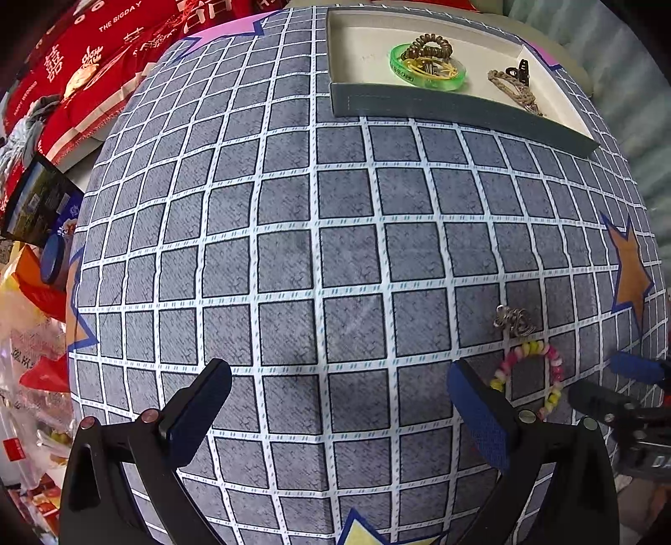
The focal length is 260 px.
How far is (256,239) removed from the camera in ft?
0.50

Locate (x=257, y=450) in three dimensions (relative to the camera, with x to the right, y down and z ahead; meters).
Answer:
(-0.050, 0.101, 0.130)

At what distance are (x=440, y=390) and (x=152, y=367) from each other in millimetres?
190

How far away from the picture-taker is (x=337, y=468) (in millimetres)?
127

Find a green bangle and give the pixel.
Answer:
[428, 69]

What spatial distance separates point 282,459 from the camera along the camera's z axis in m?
0.13

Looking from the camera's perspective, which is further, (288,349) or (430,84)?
(430,84)

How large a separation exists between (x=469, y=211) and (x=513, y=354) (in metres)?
0.10

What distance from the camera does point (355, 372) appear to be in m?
0.14

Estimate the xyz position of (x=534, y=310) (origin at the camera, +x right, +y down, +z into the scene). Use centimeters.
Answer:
(13.4, 1.6, 13.9)

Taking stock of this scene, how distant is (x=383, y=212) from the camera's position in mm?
153

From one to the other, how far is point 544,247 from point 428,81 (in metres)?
0.17

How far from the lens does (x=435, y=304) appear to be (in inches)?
5.61

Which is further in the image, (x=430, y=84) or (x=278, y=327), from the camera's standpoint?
(x=430, y=84)

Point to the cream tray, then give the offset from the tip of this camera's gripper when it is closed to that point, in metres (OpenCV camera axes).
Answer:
(461, 110), offset (0.096, -0.172, 0.020)

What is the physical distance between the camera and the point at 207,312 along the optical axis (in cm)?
14.6

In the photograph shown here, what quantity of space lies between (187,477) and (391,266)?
0.677ft

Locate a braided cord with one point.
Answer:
(514, 90)

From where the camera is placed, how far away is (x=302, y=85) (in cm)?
17.9
